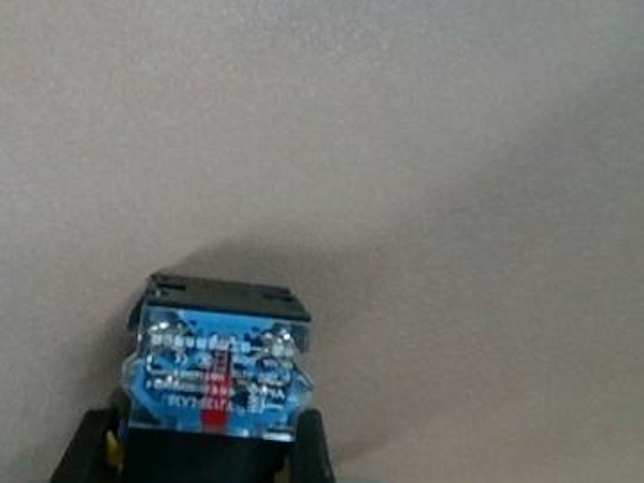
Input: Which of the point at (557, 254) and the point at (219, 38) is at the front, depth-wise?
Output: The point at (219, 38).
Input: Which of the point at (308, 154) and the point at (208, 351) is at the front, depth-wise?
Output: The point at (208, 351).
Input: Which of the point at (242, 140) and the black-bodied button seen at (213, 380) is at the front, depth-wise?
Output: The black-bodied button seen at (213, 380).
